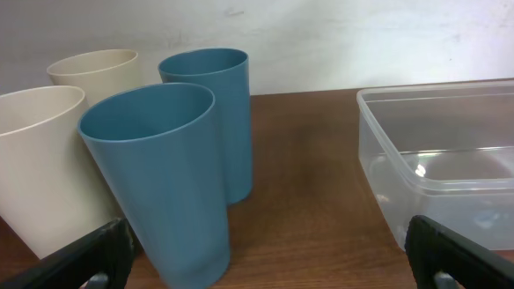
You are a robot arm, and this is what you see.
### How far from the camera would you say the container @ (457, 138) is? Round it.
about 40 cm

### The gripper needs to line up with the container @ (457, 138); what side-to-side move does that take? Round it.
right by 26 cm

### Do you know how far the fingertips are from the cup @ (223, 78)? Round it.
about 20 cm

